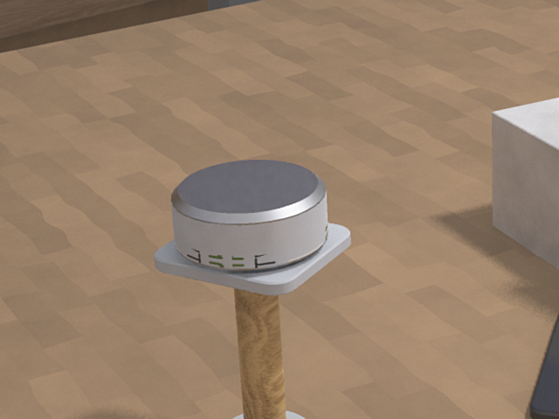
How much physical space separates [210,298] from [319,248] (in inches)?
10.63

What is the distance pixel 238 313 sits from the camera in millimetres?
918

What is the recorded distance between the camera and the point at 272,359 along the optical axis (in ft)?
3.036

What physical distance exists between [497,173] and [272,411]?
344 millimetres

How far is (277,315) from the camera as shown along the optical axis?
0.920 metres

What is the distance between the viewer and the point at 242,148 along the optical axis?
140.7cm

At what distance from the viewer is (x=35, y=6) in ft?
13.526

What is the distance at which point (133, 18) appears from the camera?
418.4 cm

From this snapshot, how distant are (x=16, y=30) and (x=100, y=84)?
8.488ft

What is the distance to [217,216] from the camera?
859 millimetres

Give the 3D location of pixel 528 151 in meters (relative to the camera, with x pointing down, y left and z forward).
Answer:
(-0.041, -0.176, 1.154)

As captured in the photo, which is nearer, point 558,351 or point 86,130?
point 558,351

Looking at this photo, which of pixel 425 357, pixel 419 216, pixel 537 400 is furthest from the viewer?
pixel 419 216

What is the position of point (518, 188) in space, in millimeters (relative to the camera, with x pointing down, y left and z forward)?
(-15, -172, 1180)

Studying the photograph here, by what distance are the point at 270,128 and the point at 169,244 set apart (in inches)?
21.58

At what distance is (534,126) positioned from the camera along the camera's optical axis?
1.159 m

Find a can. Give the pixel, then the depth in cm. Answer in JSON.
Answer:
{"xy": [250, 216], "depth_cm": 85.7}

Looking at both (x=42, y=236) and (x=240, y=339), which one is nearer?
(x=240, y=339)
